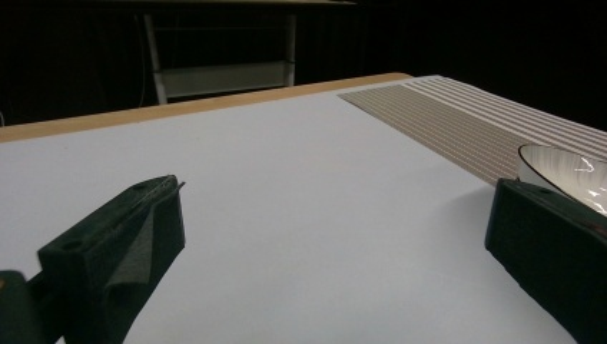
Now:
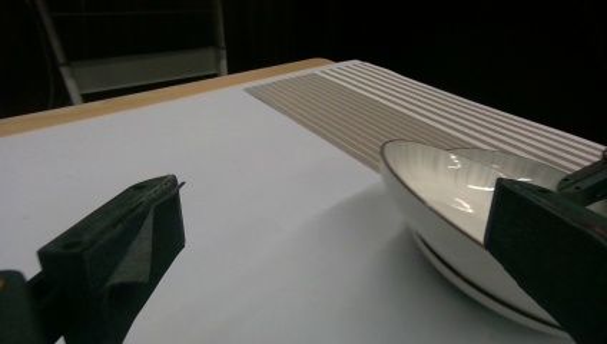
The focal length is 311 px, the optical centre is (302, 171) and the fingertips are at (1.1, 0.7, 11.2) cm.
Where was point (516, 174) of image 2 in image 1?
out of view
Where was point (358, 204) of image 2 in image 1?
[458, 211]
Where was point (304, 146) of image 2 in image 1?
[401, 149]
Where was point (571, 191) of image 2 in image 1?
out of view
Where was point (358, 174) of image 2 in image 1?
[461, 180]
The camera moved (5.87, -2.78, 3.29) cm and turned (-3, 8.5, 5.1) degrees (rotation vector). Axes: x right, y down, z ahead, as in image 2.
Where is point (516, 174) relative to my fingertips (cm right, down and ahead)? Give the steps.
Same point in image 1: out of view, so can't triangulate
Depth ≈ 28.1 cm
Right of the camera ≈ 19.5 cm
Down from the camera ≈ 0.2 cm
From the fingertips = (right, down, depth) − fingertips = (19.5, 0.2, 28.1) − (1.1, 0.7, 11.2) = (18.4, -0.5, 16.9) cm
Is that point where the fingertips would close? no
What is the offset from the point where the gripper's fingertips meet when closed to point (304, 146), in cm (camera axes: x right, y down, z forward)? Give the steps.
Same point in image 1: (401, 149)
Lens distortion: small
With the camera's turn undone = (401, 149) rotated by (3, -8.5, -5.1) degrees = (350, 127)
Shift in x = 350 − 304 = 46 px
Pixels from centre = 350 − 302 = 48 px
Depth = (focal length × move right − pixels from centre × move ahead) / shift = (311 × 5.87 − 48 × 3.29) / 46 = (1825.57 − 157.92) / 46 = 1667.65 / 46 = 36.3 cm
Right of the camera = (x − centre x) × depth / focal length = (304 − 302) × 36.3 / 311 = 0.2 cm
Down from the camera = (y − centre y) × depth / focal length = (146 − 171) × 36.3 / 311 = -2.9 cm
From the fingertips = (right, down, depth) − fingertips = (0.2, -2.9, 36.3) − (1.1, 0.7, 11.2) = (-0.9, -3.6, 25.1) cm
Is that point where the fingertips would close? no
